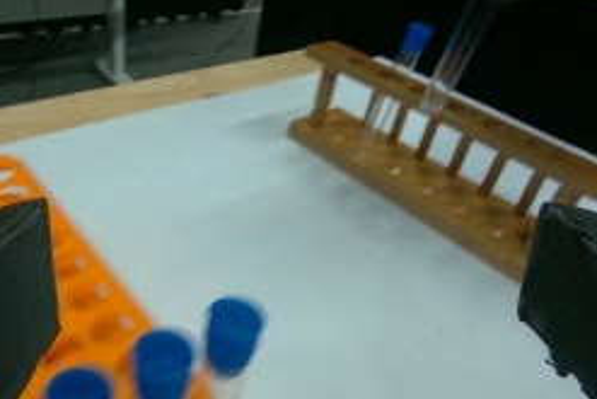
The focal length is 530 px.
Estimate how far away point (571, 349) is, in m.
0.080
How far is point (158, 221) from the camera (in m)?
0.361
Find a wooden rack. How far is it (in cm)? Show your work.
Pixel: (489, 223)
Edges: (414, 212), (468, 104)
Apparent span = √((468 - 414)² + (212 - 104)²) = 121 px
Actual span ≈ 8.8 cm
Distance = focal length · actual span / apparent span = 530 · 8.8 / 121 = 38.5 cm
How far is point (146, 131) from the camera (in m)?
0.457
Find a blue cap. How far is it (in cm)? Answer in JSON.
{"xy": [78, 388], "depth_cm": 12.3}
